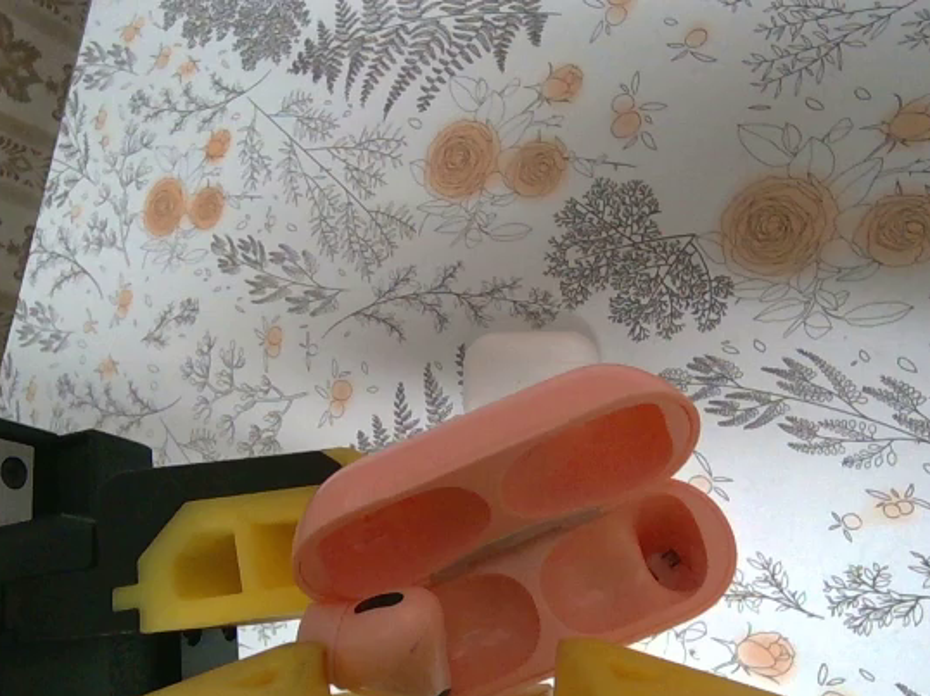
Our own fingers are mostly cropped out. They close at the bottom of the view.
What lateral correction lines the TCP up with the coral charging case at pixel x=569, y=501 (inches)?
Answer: 0.7 to the right
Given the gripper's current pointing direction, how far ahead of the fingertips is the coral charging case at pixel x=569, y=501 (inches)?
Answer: 0.4
